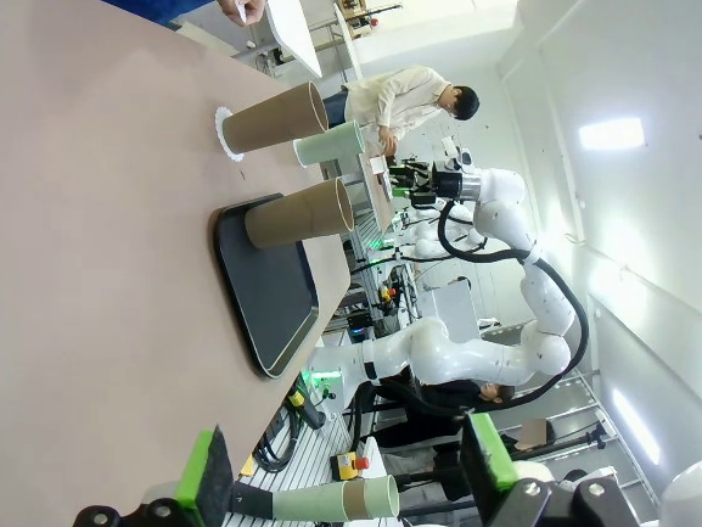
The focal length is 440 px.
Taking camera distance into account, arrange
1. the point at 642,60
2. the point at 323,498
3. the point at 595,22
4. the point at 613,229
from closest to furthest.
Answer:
the point at 323,498 → the point at 642,60 → the point at 595,22 → the point at 613,229

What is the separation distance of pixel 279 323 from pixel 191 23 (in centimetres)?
272.4

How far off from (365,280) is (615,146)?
2.34m

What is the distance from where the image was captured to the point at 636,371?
3.31m

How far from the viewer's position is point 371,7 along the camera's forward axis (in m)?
4.62

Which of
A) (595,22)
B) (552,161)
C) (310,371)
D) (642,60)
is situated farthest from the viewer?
(552,161)

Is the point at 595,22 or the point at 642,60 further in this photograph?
the point at 595,22

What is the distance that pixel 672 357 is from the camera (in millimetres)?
2659

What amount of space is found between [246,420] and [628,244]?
3620 millimetres

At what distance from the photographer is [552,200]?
15.676 ft

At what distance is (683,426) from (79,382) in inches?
146.62

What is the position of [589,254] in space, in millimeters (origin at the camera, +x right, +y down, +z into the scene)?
(2397, -96, 4000)

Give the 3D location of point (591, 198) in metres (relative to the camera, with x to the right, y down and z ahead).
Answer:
(2.280, -0.621, 3.729)

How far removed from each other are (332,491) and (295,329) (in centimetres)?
32.7

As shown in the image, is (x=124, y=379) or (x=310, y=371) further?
(x=310, y=371)

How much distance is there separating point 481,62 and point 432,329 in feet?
15.22

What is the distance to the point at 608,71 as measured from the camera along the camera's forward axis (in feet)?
9.10

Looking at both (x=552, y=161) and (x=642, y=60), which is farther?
(x=552, y=161)

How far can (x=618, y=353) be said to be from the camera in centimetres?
368.7

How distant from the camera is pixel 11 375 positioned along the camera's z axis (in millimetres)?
236

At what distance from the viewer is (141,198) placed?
0.44 m

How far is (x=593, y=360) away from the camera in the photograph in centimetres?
432.5

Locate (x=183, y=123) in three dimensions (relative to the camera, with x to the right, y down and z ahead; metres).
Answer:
(-0.229, -0.192, 0.553)
